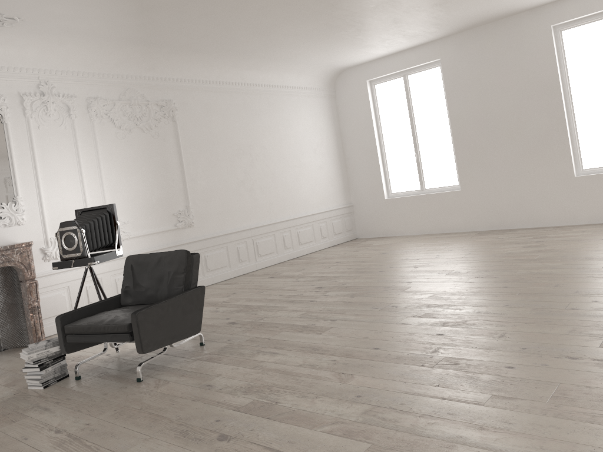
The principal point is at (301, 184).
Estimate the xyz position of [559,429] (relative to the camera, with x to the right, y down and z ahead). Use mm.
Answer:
(1285, 1223, 2597)

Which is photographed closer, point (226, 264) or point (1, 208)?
point (1, 208)

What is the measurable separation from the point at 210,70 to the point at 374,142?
4086 mm

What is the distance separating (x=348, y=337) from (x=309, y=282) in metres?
2.87

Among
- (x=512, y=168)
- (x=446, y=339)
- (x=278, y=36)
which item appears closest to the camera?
(x=446, y=339)

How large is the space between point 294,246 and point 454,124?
13.0 ft

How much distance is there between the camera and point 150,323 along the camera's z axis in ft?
14.3

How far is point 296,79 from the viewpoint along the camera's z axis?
35.7 ft

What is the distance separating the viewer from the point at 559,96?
29.3ft

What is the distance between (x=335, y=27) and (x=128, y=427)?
662 cm

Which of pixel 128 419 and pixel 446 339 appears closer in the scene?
pixel 128 419

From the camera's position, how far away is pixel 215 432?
10.4 ft

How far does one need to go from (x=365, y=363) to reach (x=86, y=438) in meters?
1.97

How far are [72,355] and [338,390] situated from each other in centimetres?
338

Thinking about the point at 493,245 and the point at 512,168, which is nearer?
the point at 493,245

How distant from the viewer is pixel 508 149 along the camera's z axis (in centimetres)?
958

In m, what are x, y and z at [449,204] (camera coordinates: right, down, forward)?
(2.95, 0.40, 10.43)

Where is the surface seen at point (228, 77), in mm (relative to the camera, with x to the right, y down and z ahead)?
(-1330, -1931, 9440)

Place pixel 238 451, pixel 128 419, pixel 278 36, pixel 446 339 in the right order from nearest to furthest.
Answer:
pixel 238 451 → pixel 128 419 → pixel 446 339 → pixel 278 36

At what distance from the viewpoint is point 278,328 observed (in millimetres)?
5304

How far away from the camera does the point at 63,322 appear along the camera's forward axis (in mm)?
4633

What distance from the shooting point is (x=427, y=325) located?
4.63 meters

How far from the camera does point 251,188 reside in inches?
378
